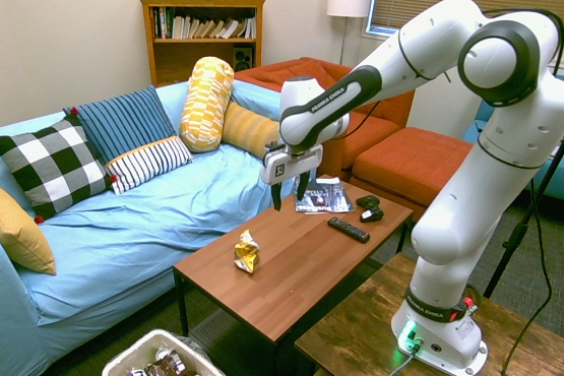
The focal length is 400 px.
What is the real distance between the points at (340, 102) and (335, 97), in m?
0.014
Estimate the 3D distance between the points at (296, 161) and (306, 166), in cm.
4.6
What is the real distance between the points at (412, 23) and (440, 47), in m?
0.066
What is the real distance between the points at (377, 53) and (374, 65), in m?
0.025
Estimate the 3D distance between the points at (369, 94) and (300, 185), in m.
0.427
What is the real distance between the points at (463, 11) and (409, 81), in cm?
13.3
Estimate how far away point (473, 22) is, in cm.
64.2
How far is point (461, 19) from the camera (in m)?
0.637
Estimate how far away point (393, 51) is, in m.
0.717
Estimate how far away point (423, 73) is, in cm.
71.4
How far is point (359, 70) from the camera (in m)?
0.743
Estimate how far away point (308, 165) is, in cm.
109.8
